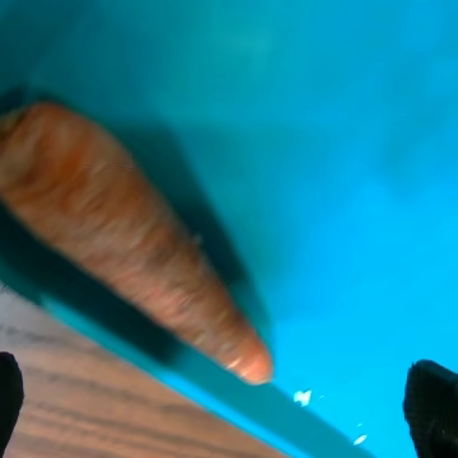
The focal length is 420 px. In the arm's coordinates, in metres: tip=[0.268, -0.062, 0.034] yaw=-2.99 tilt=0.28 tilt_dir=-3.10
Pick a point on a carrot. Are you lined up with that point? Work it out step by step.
Carrot: at (68, 182)
Spot straight below the gripper: (189, 315)
Gap right in the picture ≈ -0.026 m
Gap up in the picture ≈ 0.044 m
Picture right, in the arm's axes = (cos(yaw), sin(yaw)) = (cos(-2.99), sin(-2.99)) = (-0.989, -0.151)
Picture up, in the arm's axes = (-sin(yaw), cos(yaw)) = (0.151, -0.989)
Move = gap right × picture right + gap up × picture up = -0.026 × (-0.989, -0.151) + 0.044 × (0.151, -0.989) = (0.032, -0.040) m
New position = tip + move = (0.268, -0.062) + (0.032, -0.040) = (0.300, -0.102) m
Distance to move = √(0.032² + (-0.040)²) = 0.051 m
Lined up (within 0.02 m)? 0.051 ≥ 0.02, so no
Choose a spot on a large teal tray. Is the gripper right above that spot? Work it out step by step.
Large teal tray: at (373, 139)
Spot straight below the gripper: (189, 315)
Gap right in the picture ≈ 0.063 m
Gap up in the picture ≈ 0.040 m
Picture right, in the arm's axes = (cos(yaw), sin(yaw)) = (cos(-2.99), sin(-2.99)) = (-0.989, -0.151)
Picture up, in the arm's axes = (-sin(yaw), cos(yaw)) = (0.151, -0.989)
Move = gap right × picture right + gap up × picture up = 0.063 × (-0.989, -0.151) + 0.040 × (0.151, -0.989) = (-0.056, -0.049) m
New position = tip + move = (0.268, -0.062) + (-0.056, -0.049) = (0.212, -0.111) m
Distance to move = √((-0.056)² + (-0.049)²) = 0.074 m
Lined up (within 0.02 m)? 0.074 ≥ 0.02, so no
